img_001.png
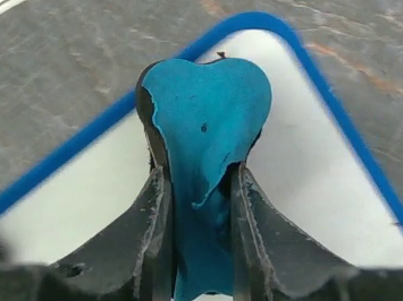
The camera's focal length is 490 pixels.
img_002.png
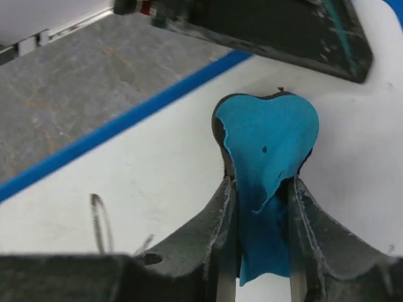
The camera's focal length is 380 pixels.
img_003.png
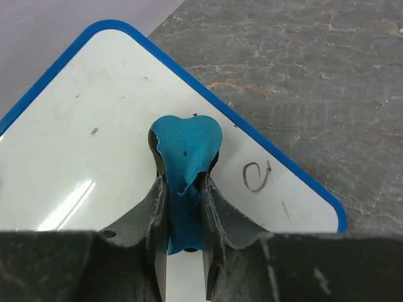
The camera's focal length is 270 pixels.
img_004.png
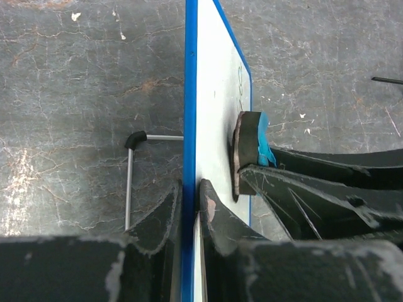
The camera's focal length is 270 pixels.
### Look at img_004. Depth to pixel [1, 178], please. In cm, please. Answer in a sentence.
The distance from the camera to pixel [1, 178] is 23.5cm.

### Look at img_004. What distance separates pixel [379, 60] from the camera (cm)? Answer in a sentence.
The scene depth at pixel [379, 60] is 48.8cm.

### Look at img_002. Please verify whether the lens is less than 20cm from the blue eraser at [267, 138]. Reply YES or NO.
YES.

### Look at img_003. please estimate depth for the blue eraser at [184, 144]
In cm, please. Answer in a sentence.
The z-distance from the camera to the blue eraser at [184, 144] is 13.7cm.

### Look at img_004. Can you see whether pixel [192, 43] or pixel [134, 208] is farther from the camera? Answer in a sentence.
Between pixel [192, 43] and pixel [134, 208], the one lying at greater depth is pixel [134, 208].

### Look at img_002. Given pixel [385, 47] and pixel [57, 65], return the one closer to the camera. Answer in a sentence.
Measured from the camera, the closer of pixel [385, 47] and pixel [57, 65] is pixel [385, 47].

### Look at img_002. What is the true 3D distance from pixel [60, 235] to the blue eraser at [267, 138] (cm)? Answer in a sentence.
Between pixel [60, 235] and the blue eraser at [267, 138], the distance is 9.1cm.

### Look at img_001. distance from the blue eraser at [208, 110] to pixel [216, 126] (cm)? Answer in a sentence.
A string stretched from the blue eraser at [208, 110] to pixel [216, 126] would measure 0.5cm.

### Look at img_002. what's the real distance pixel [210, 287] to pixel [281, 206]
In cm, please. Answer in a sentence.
Taking depth into account, pixel [210, 287] and pixel [281, 206] are 7.4cm apart.

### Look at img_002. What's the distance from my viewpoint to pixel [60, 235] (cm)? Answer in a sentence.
Pixel [60, 235] has a depth from the camera of 16.2cm.

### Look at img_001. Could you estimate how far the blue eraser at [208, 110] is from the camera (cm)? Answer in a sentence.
The blue eraser at [208, 110] sits 13.4cm from the camera.

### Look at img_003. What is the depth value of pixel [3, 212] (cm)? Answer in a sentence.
In camera coordinates, pixel [3, 212] has a depth of 13.9cm.

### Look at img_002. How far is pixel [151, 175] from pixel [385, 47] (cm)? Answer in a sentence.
From pixel [151, 175] to pixel [385, 47] it is 10.9cm.

